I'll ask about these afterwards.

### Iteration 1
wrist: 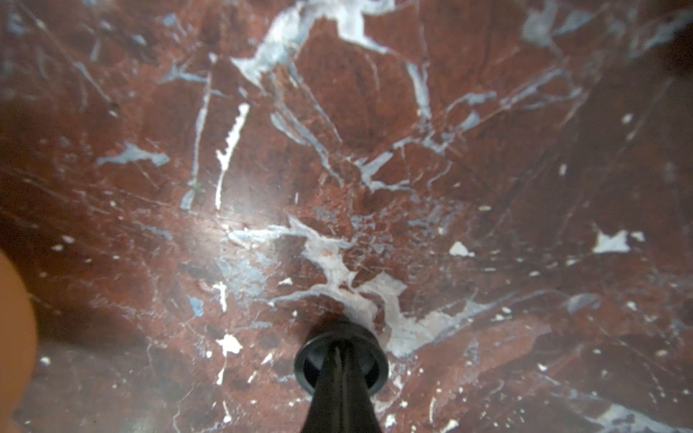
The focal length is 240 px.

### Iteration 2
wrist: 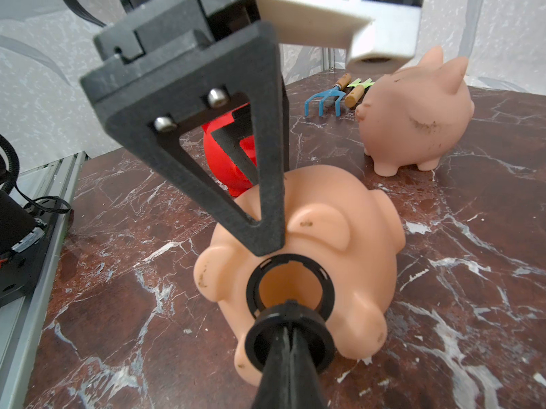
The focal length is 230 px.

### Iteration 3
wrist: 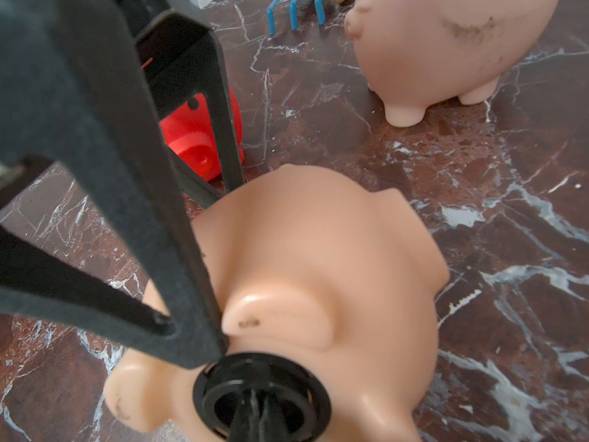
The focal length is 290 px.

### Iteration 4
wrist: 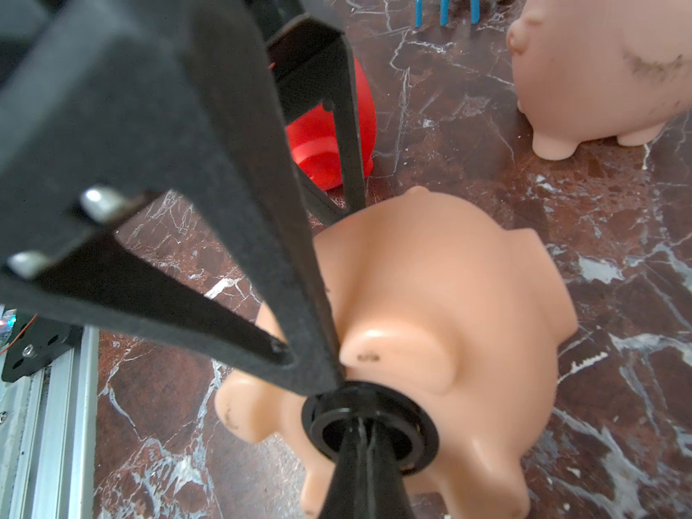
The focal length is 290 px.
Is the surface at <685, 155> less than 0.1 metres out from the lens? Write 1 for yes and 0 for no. 0
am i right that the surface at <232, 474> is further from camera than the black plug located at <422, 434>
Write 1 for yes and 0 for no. 1
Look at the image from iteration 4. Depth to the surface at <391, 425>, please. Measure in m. 0.079 metres.
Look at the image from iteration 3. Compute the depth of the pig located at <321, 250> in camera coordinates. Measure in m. 0.083 metres.
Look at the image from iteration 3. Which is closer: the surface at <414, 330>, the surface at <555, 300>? The surface at <414, 330>.
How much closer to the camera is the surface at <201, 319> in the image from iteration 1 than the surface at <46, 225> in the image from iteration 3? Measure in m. 0.206 metres.
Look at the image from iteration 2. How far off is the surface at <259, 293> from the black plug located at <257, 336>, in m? 0.030 metres.
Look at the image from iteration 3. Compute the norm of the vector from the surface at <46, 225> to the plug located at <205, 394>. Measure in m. 0.341 metres.
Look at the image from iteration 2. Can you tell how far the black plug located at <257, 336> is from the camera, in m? 0.089 metres.
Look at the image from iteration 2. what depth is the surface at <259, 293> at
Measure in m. 0.119 metres.
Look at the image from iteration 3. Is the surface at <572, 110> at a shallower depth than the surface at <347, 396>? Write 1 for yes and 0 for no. 0
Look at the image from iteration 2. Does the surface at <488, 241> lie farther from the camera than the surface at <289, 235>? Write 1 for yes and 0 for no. 1
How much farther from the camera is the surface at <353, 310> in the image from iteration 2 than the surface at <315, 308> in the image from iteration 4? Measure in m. 0.046 metres.
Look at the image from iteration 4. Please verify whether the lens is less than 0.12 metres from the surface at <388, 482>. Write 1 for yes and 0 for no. 1
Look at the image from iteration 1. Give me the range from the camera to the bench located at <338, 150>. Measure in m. 0.072 metres.
